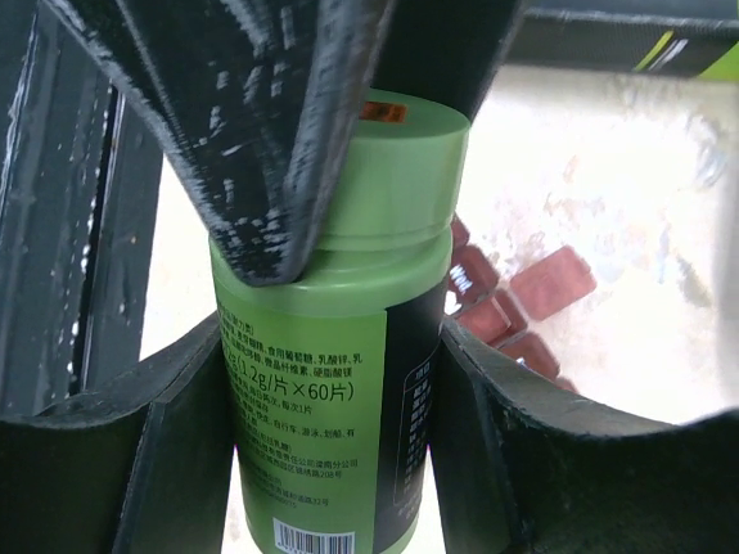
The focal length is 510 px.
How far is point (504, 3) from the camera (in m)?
0.091
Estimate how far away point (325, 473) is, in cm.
10.4
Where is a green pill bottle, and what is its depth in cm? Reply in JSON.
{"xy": [332, 351], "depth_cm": 9.0}
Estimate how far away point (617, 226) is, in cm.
30.2
